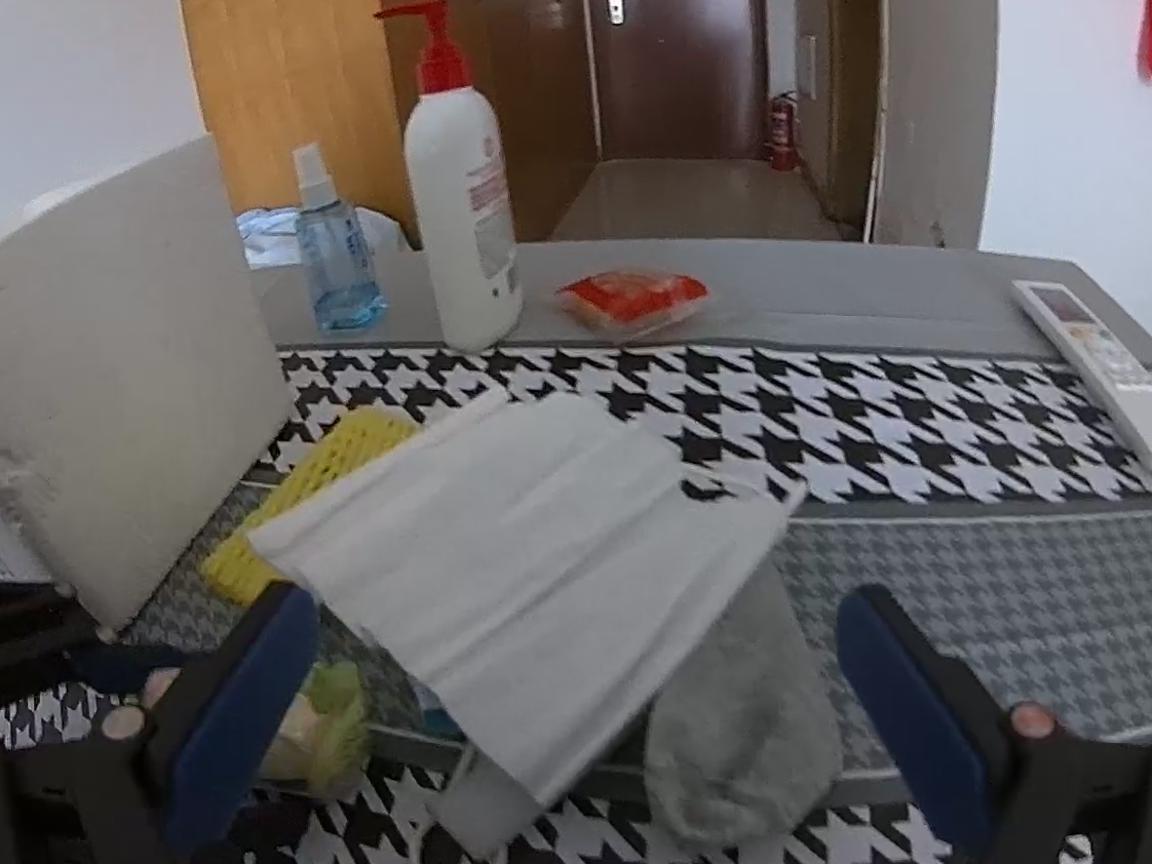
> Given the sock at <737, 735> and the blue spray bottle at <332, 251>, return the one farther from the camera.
The blue spray bottle
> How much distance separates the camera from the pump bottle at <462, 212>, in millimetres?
314mm
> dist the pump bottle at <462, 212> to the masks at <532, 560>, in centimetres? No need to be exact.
20cm
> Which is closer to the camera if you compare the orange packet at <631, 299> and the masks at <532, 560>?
The masks
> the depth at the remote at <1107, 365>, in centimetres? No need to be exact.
25cm
